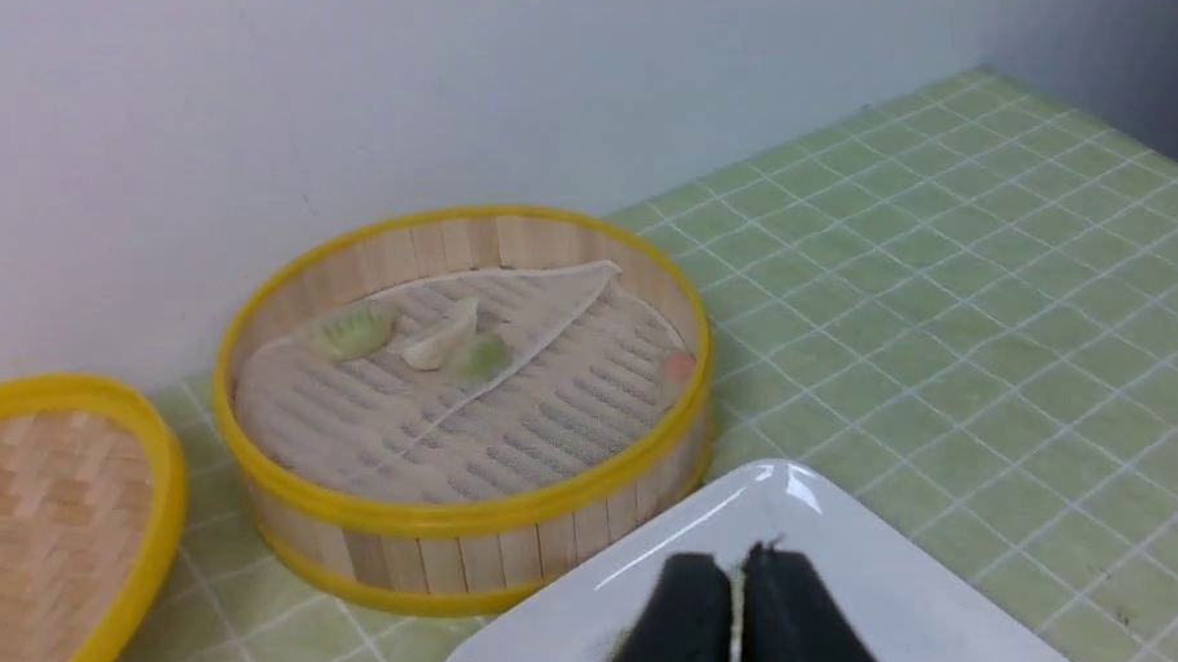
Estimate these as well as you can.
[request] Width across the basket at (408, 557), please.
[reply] 25.0cm.
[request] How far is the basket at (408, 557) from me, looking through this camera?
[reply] 54.9cm.
